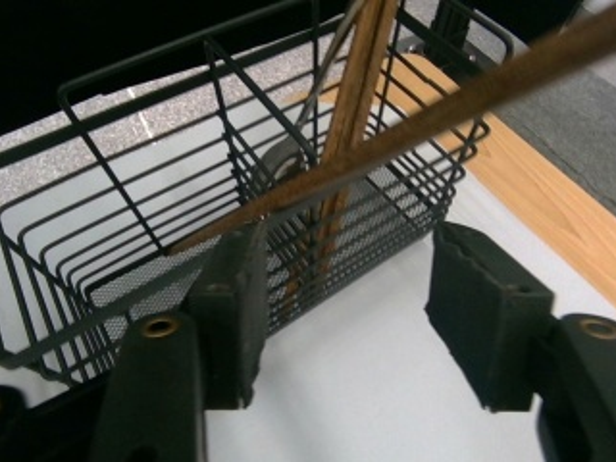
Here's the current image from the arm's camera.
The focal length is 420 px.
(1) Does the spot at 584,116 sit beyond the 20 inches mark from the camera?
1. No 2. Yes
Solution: 2.
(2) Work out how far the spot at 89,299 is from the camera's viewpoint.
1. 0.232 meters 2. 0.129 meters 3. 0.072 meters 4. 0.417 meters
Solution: 1.
